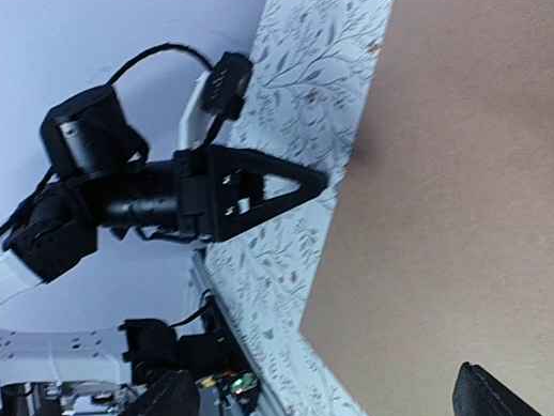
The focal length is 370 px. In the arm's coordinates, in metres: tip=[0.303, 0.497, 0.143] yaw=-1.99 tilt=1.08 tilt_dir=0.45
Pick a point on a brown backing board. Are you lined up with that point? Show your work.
Brown backing board: pixel (493, 242)
Where the gripper would land, going straight down: (524, 322)
Offset right in the picture ≈ -0.017 m
Offset up in the picture ≈ 0.045 m
Picture right, in the arm's axes = (cos(yaw), sin(yaw)) = (cos(-1.99), sin(-1.99)) = (-0.407, -0.913)
Picture up, in the arm's axes = (-sin(yaw), cos(yaw)) = (0.913, -0.407)
Move = offset right × picture right + offset up × picture up = -0.017 × (-0.407, -0.913) + 0.045 × (0.913, -0.407) = (0.048, -0.003) m
Goal = tip + move = (0.303, 0.497) + (0.048, -0.003) = (0.351, 0.494) m
Length of the move = √(0.048² + (-0.003)²) = 0.048 m
Lined up (within 0.02 m)? 0.048 ≥ 0.02, so no
